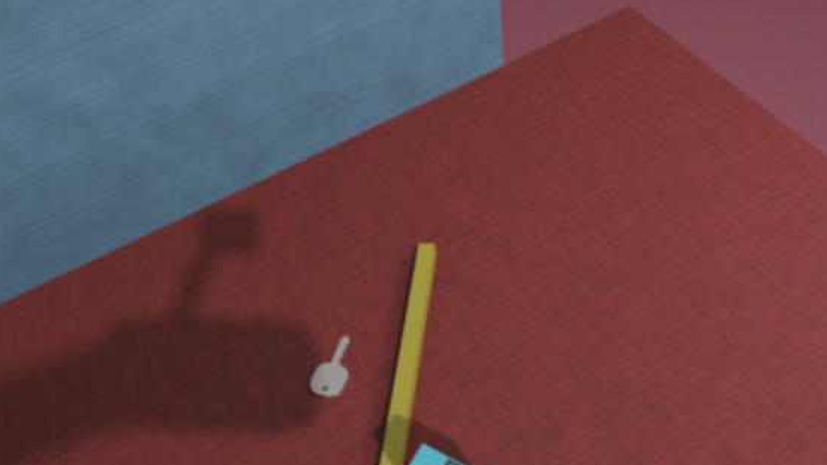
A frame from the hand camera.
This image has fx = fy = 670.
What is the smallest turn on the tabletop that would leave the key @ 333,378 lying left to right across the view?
72 degrees

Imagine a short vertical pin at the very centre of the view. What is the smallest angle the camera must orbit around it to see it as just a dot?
39 degrees

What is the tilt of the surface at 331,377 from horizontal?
0 degrees

